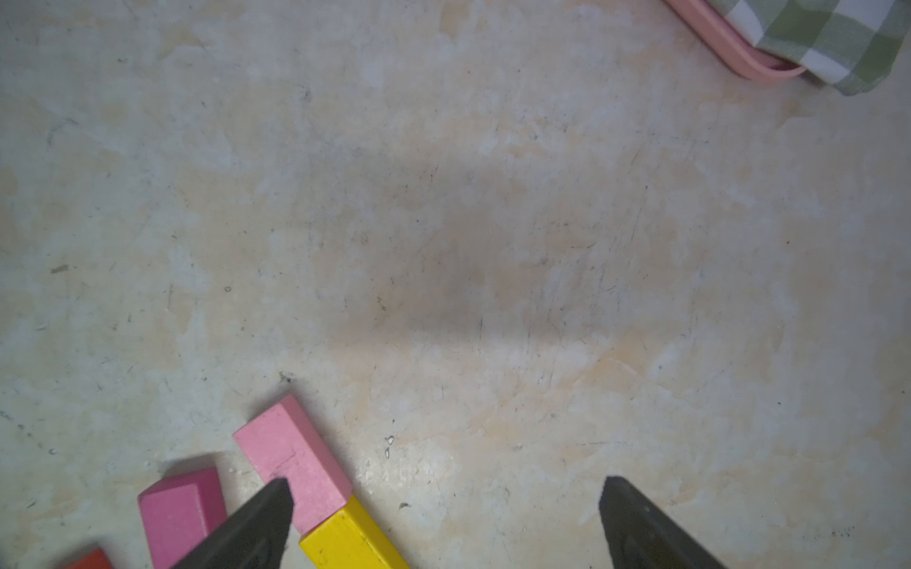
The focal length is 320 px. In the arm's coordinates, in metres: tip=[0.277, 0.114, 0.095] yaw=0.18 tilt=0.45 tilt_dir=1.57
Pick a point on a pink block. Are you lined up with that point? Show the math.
Pink block: at (280, 441)
Spot straight below the gripper: (439, 392)
Error right in the picture ≈ -0.078 m
Error up in the picture ≈ -0.017 m
Picture right, in the arm's axes = (cos(yaw), sin(yaw)) = (cos(0.18), sin(0.18)) = (0.984, 0.179)
Picture up, in the arm's axes = (-sin(yaw), cos(yaw)) = (-0.179, 0.984)
Move = error right * picture right + error up * picture up = -0.078 * (0.984, 0.179) + (-0.017) * (-0.179, 0.984) = (-0.074, -0.031) m
Target = tip + move = (0.277, 0.114) + (-0.074, -0.031) = (0.203, 0.083) m
Length of the move = sqrt((-0.074)^2 + (-0.031)^2) = 0.080 m
Lined up (within 0.02 m)? 0.080 >= 0.02, so no
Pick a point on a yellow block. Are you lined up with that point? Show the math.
Yellow block: at (349, 544)
Spot straight below the gripper: (439, 392)
Error right in the picture ≈ -0.046 m
Error up in the picture ≈ -0.067 m
Picture right, in the arm's axes = (cos(yaw), sin(yaw)) = (cos(0.18), sin(0.18)) = (0.984, 0.179)
Picture up, in the arm's axes = (-sin(yaw), cos(yaw)) = (-0.179, 0.984)
Move = error right * picture right + error up * picture up = -0.046 * (0.984, 0.179) + (-0.067) * (-0.179, 0.984) = (-0.033, -0.074) m
Target = tip + move = (0.277, 0.114) + (-0.033, -0.074) = (0.244, 0.040) m
Length of the move = sqrt((-0.033)^2 + (-0.074)^2) = 0.081 m
Lined up (within 0.02 m)? 0.081 >= 0.02, so no
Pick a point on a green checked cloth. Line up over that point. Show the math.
Green checked cloth: at (802, 34)
Spot straight below the gripper: (439, 392)
Error right in the picture ≈ 0.196 m
Error up in the picture ≈ 0.185 m
Picture right, in the arm's axes = (cos(yaw), sin(yaw)) = (cos(0.18), sin(0.18)) = (0.984, 0.179)
Picture up, in the arm's axes = (-sin(yaw), cos(yaw)) = (-0.179, 0.984)
Move = error right * picture right + error up * picture up = 0.196 * (0.984, 0.179) + 0.185 * (-0.179, 0.984) = (0.160, 0.217) m
Target = tip + move = (0.277, 0.114) + (0.160, 0.217) = (0.437, 0.331) m
Length of the move = sqrt(0.160^2 + 0.217^2) = 0.270 m
Lined up already (within 0.02 m)? 0.270 >= 0.02, so no
